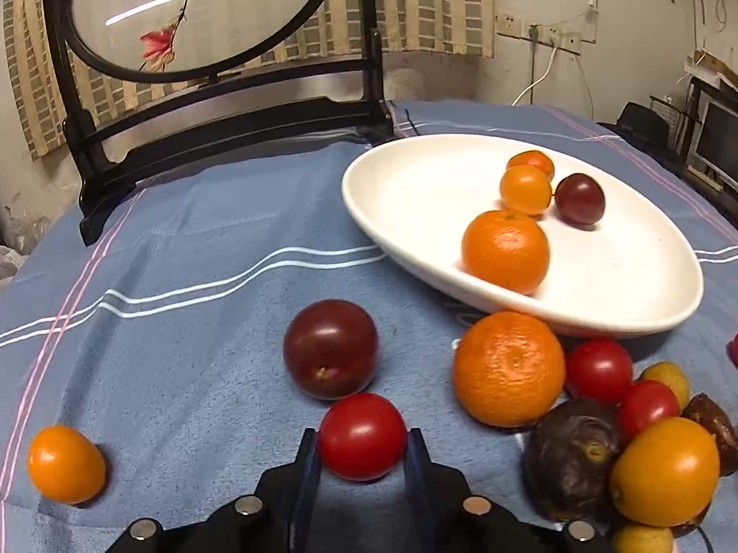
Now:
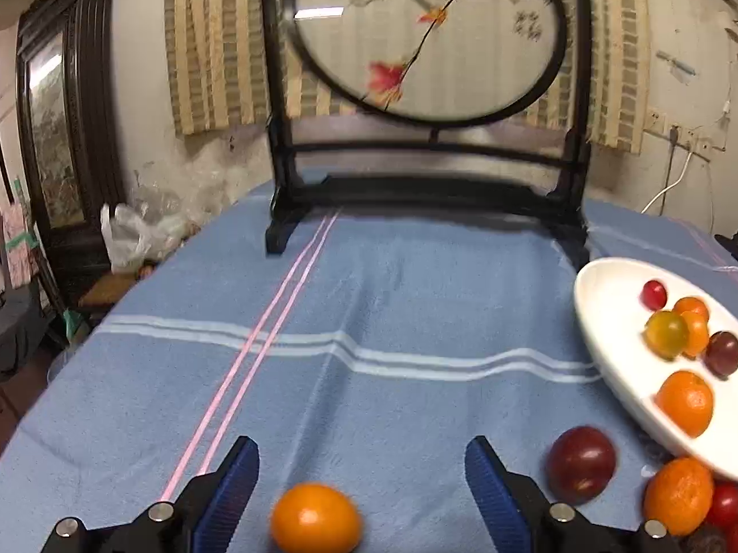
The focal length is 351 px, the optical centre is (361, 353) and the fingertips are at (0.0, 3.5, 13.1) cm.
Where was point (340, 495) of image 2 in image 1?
[78, 432]
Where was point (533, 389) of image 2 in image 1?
[293, 284]
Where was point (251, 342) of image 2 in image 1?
[55, 325]
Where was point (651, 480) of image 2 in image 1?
[456, 352]
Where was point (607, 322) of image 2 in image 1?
[397, 198]
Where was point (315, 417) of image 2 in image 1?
[79, 370]
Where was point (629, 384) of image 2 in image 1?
[404, 249]
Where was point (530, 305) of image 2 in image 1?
[314, 205]
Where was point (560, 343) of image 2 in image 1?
[343, 232]
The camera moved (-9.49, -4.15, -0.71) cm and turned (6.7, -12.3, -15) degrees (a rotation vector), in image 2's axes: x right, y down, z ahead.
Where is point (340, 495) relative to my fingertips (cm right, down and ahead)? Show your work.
Match in image 1: (78, 432)
Lens distortion: too large to triangulate
Depth ~ 13.5 cm
Right of the camera ~ -0.9 cm
Down from the camera ~ 5.8 cm
From the fingertips = (right, down, depth) - fingertips = (-0.9, 5.8, 13.5) - (0.0, 3.5, 13.1) = (-0.9, 2.3, 0.4) cm
Would the fingertips close on that exact spot? no
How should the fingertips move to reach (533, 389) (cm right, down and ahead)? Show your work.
Match in image 1: (293, 284)
Lens distortion: too large to triangulate
Depth ~ 19.9 cm
Right of the camera ~ 10.7 cm
Down from the camera ~ 2.3 cm
From the fingertips = (right, down, depth) - fingertips = (10.7, 2.3, 19.9) - (0.0, 3.5, 13.1) = (10.7, -1.2, 6.8) cm
Would the fingertips close on that exact spot? no
